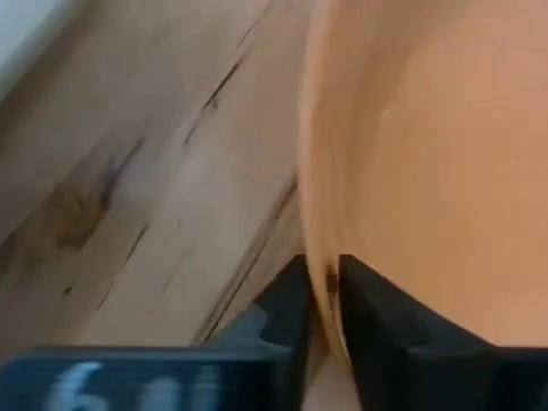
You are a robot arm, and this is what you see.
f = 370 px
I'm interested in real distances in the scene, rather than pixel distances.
What's the length of the vector from pixel 297,204 to pixel 354,104? A rough figure will do.
Answer: ~0.03 m.
If I'm looking through this camera, how far away is pixel 212,179? A rough figure will do.
Answer: ~0.10 m.
does pixel 507,328 exceed 0.3 m in distance from the camera
Answer yes or no.
Answer: No.
how far away is pixel 354,104 from the camera in this shot
A rough figure will do.
Answer: ~0.11 m.
